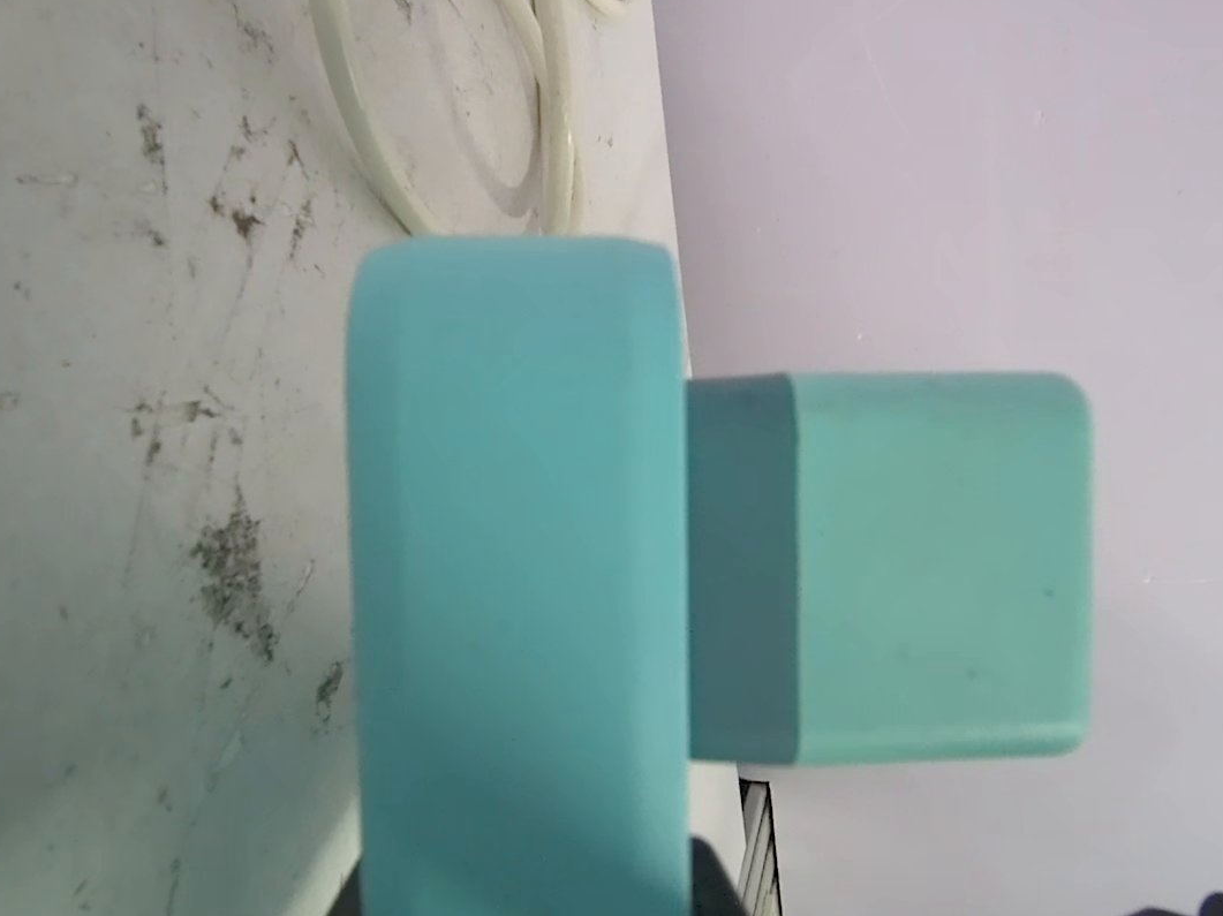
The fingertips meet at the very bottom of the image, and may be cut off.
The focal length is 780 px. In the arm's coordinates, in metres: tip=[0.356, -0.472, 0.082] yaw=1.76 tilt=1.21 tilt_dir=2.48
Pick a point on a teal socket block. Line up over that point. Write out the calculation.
Teal socket block: at (884, 497)
Where the gripper would land: (159, 834)
Error right in the image: about -0.004 m
Error up in the image: about 0.043 m
Image right, in the arm's axes = (cos(yaw), sin(yaw)) = (cos(1.76), sin(1.76)) = (-0.188, 0.982)
Image up, in the arm's axes = (-sin(yaw), cos(yaw)) = (-0.982, -0.188)
Move = error right * image right + error up * image up = -0.004 * (-0.188, 0.982) + 0.043 * (-0.982, -0.188) = (-0.041, -0.012) m
New position = tip + move = (0.356, -0.472) + (-0.041, -0.012) = (0.315, -0.484) m
Distance to move = sqrt((-0.041)^2 + (-0.012)^2) = 0.043 m
Lined up already (within 0.02 m)? 0.043 >= 0.02, so no
